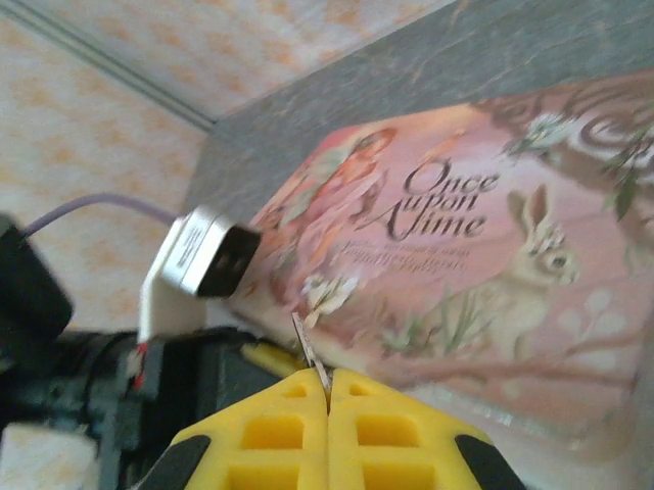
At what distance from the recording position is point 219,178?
68.3 cm

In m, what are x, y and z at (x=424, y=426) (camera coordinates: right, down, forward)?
(0.016, 0.031, 0.067)

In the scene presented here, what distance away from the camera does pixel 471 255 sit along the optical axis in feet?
0.554

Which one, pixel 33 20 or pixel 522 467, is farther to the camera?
pixel 33 20

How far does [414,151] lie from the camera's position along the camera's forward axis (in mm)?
242

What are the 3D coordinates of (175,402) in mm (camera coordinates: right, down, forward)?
(-70, 72, 178)

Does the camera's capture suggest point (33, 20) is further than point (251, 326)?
Yes

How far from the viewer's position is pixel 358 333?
172 mm

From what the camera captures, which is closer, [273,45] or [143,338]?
[143,338]

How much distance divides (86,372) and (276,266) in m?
0.111

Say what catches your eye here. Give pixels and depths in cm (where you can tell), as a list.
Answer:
- key (310,351)
- pink box (481,275): 16.0 cm

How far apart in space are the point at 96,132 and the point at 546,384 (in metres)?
0.801

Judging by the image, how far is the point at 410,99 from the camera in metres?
0.410

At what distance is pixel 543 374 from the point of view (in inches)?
4.91

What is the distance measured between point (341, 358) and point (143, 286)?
105 millimetres

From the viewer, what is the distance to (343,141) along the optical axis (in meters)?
0.304

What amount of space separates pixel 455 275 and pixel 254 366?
3.82 inches

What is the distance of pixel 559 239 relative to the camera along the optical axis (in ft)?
0.492
